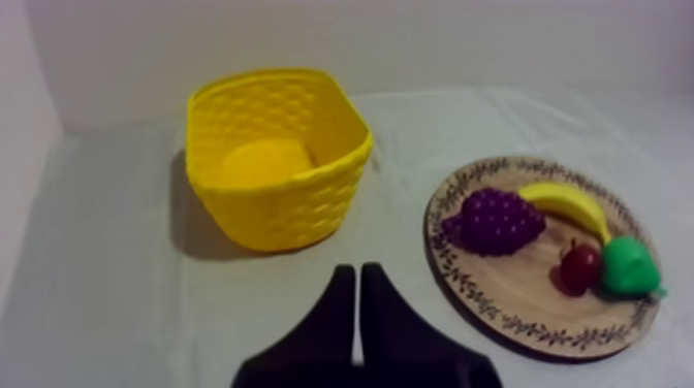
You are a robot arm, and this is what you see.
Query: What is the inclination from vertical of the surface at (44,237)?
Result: 90 deg
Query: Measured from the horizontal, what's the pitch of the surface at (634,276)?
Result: 62 deg
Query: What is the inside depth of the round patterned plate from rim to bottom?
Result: 13 millimetres
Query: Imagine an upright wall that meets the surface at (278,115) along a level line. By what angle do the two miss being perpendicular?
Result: 82 deg
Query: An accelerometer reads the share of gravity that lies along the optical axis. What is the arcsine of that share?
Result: 43 deg
